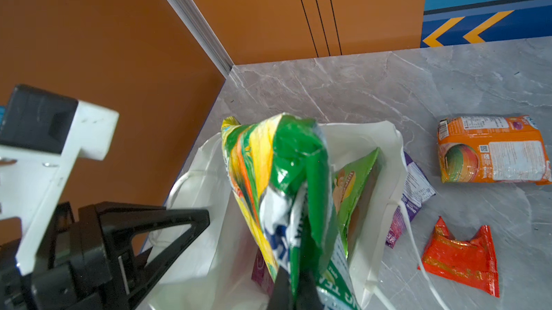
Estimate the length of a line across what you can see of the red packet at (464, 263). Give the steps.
Real size ≈ 7.1 cm
Edges: (458, 282), (476, 232)
Size in the image = √((476 - 458)² + (282 - 232)²) = 53 px
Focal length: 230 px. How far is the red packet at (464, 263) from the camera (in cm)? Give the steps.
Distance from the camera = focal length × real size / size in the image = 230 × 7.1 / 53 = 30.8 cm
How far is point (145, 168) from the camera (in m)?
0.61
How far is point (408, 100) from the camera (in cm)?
51.6
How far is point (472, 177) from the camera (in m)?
0.37
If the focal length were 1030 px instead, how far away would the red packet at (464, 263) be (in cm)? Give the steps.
Distance from the camera = focal length × real size / size in the image = 1030 × 7.1 / 53 = 138.0 cm
